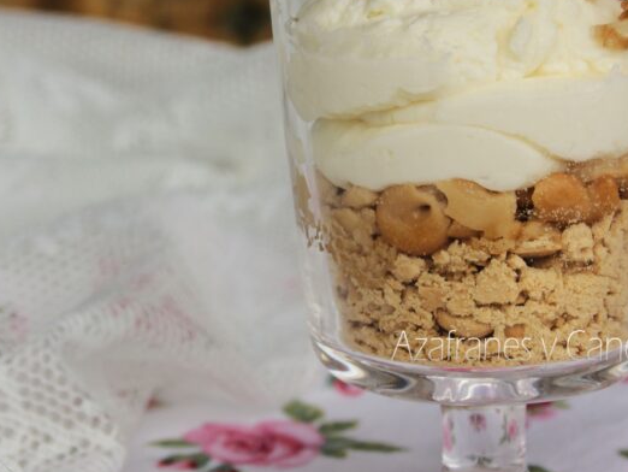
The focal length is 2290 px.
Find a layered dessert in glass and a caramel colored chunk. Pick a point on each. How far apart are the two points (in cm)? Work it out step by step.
Layered dessert in glass: at (483, 136), depth ≈ 40.1 cm
Caramel colored chunk: at (412, 219), depth ≈ 40.7 cm
Offset in the image plane ≈ 1.9 cm
Depth offset = 40.7 - 40.1 = 0.6 cm
Straight-line distance = √(offset in the image plane² + depth offset²) = √(1.9² + 0.6²) = 2.0 cm
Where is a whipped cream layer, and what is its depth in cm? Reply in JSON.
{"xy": [472, 83], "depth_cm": 39.9}
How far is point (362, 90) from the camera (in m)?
0.408
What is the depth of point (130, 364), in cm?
49.4
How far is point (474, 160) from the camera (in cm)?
40.1
